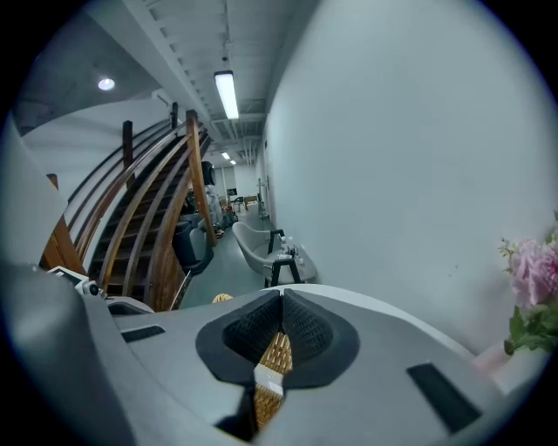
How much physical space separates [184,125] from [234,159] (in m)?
2.626

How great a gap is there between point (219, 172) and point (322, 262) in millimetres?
4582

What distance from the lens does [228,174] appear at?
4255 mm

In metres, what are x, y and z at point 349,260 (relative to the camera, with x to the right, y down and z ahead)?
(0.325, 0.164, 0.583)

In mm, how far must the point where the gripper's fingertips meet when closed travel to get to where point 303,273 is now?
864

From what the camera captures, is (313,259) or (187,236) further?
(187,236)

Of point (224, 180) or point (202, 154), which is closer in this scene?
point (202, 154)

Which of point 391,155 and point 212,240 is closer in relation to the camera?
point 391,155

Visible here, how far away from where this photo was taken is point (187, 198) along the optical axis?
2323mm

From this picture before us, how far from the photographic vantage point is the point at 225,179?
428.5 cm

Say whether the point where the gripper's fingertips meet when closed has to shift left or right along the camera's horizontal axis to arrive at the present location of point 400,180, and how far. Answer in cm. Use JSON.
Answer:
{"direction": "right", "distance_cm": 34.8}

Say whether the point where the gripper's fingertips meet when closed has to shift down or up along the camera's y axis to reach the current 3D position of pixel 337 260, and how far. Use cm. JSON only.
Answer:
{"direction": "down", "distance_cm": 14.0}

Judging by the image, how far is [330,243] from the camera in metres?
0.743

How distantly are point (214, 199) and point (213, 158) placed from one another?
2.220 meters

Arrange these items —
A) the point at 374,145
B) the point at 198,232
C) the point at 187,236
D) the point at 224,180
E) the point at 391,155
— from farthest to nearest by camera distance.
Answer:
1. the point at 224,180
2. the point at 198,232
3. the point at 187,236
4. the point at 374,145
5. the point at 391,155

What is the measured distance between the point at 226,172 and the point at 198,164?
2.481 meters

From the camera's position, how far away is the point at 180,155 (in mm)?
1643

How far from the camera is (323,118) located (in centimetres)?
57.7

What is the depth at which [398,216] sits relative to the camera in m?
0.317

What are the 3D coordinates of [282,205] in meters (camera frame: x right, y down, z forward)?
(0.027, -0.296, 1.876)

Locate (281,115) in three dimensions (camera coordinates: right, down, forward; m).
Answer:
(0.002, -1.289, 1.282)

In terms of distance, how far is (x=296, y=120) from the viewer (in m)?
0.912

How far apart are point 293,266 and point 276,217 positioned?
73.62 inches

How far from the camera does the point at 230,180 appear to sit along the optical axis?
4.348m

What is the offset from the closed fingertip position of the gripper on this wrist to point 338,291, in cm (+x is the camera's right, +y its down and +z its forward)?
(17.4, 13.8, 23.8)

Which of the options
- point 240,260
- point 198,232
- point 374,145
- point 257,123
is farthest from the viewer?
point 257,123

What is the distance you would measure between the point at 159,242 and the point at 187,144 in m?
1.656
